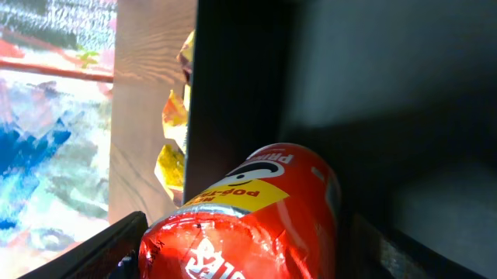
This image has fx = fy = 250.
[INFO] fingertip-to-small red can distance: 3 cm
